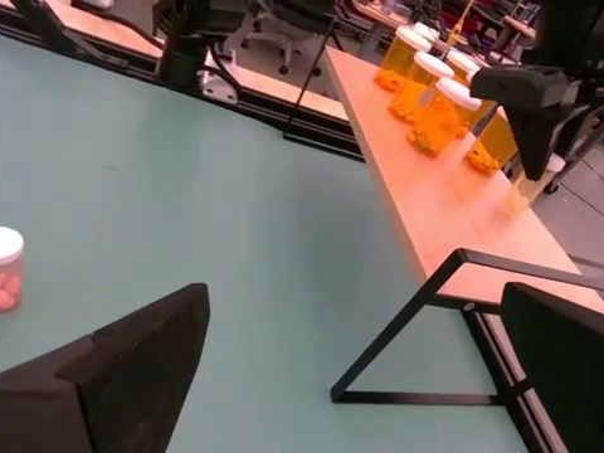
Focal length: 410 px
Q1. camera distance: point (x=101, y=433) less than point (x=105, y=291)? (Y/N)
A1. Y

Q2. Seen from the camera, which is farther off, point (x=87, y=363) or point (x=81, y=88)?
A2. point (x=81, y=88)

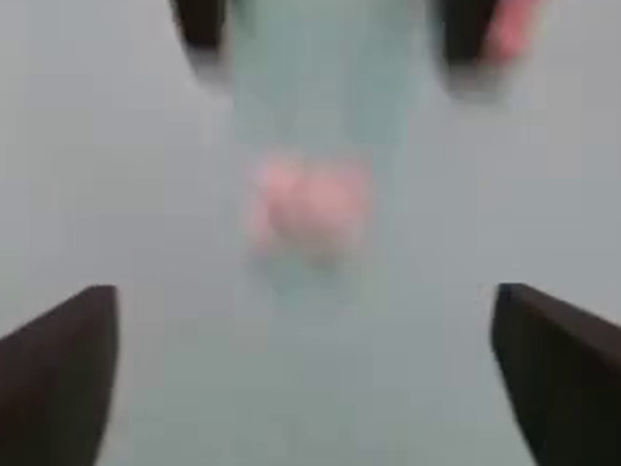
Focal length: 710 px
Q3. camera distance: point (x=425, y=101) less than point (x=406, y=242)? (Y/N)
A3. N

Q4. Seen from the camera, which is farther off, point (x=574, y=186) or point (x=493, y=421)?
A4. point (x=574, y=186)

